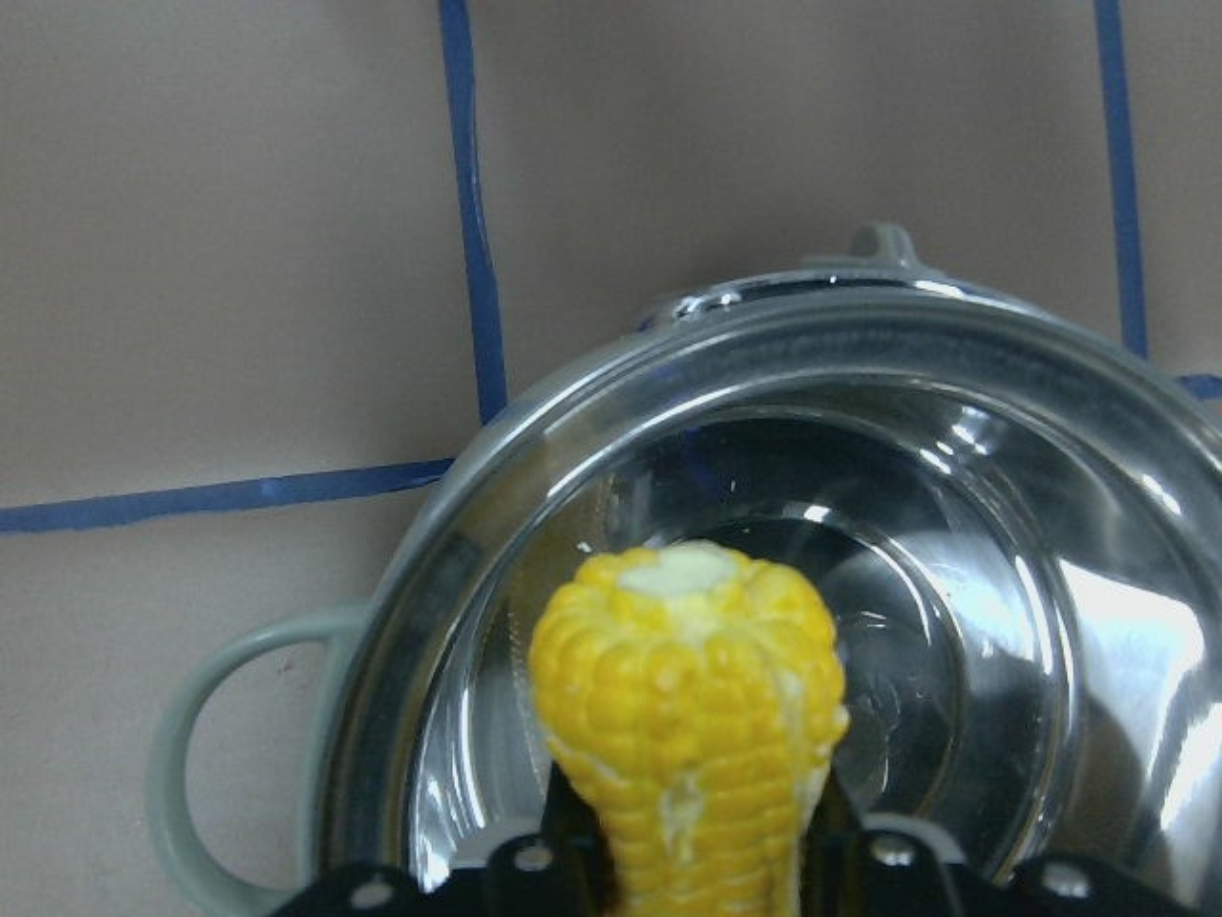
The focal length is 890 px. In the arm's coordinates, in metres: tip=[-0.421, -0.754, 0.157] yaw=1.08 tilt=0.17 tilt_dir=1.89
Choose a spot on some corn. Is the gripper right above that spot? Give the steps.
Corn: pixel (688, 709)
Spot straight below the gripper: (684, 779)
Offset right in the image ≈ -0.005 m
Offset up in the image ≈ 0.022 m
Image right, in the arm's axes = (cos(yaw), sin(yaw)) = (cos(1.08), sin(1.08)) = (0.471, 0.882)
Image up, in the arm's axes = (-sin(yaw), cos(yaw)) = (-0.882, 0.471)
Move = offset right × image right + offset up × image up = -0.005 × (0.471, 0.882) + 0.022 × (-0.882, 0.471) = (-0.022, 0.006) m
Goal = tip + move = (-0.421, -0.754) + (-0.022, 0.006) = (-0.443, -0.748) m
Distance to move = √((-0.022)² + 0.006²) = 0.023 m
Lined up (within 0.02 m)? 0.023 ≥ 0.02, so no
